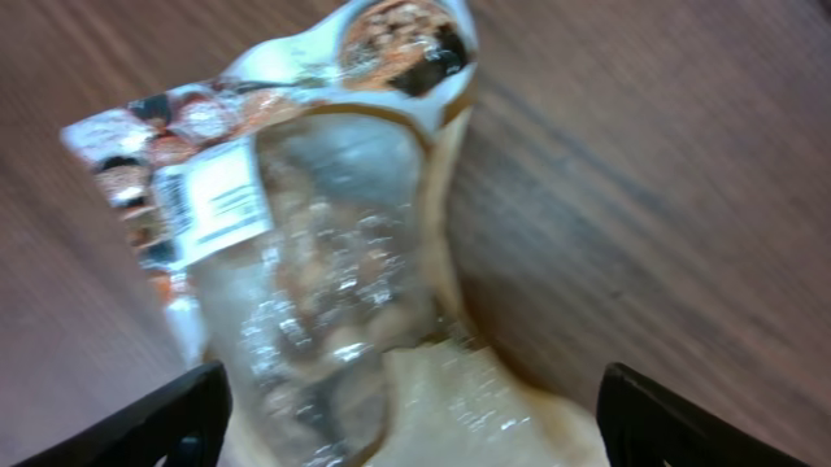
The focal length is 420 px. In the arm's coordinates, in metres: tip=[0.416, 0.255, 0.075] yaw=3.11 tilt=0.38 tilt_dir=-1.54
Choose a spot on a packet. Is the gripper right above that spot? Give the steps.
Packet: at (273, 169)
Where the gripper would land: (415, 325)
Offset right in the picture ≈ -0.048 m
Offset up in the picture ≈ 0.053 m
Picture right, in the arm's axes = (cos(yaw), sin(yaw)) = (cos(3.11), sin(3.11)) = (-1.000, 0.032)
Picture up, in the arm's axes = (-sin(yaw), cos(yaw)) = (-0.032, -1.000)
Move = offset right * picture right + offset up * picture up = -0.048 * (-1.000, 0.032) + 0.053 * (-0.032, -1.000) = (0.046, -0.055) m
Target = tip + move = (0.416, 0.255) + (0.046, -0.055) = (0.462, 0.200) m
Length of the move = sqrt(0.046^2 + (-0.055)^2) = 0.072 m
Lined up (within 0.02 m)? 0.072 >= 0.02, so no
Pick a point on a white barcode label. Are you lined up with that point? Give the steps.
White barcode label: at (209, 188)
Where the gripper would land: (415, 325)
Offset right in the picture ≈ -0.072 m
Offset up in the picture ≈ 0.047 m
Picture right, in the arm's axes = (cos(yaw), sin(yaw)) = (cos(3.11), sin(3.11)) = (-1.000, 0.032)
Picture up, in the arm's axes = (-sin(yaw), cos(yaw)) = (-0.032, -1.000)
Move = offset right * picture right + offset up * picture up = -0.072 * (-1.000, 0.032) + 0.047 * (-0.032, -1.000) = (0.070, -0.049) m
Target = tip + move = (0.416, 0.255) + (0.070, -0.049) = (0.486, 0.206) m
Length of the move = sqrt(0.070^2 + (-0.049)^2) = 0.085 m
Lined up (within 0.02 m)? 0.085 >= 0.02, so no
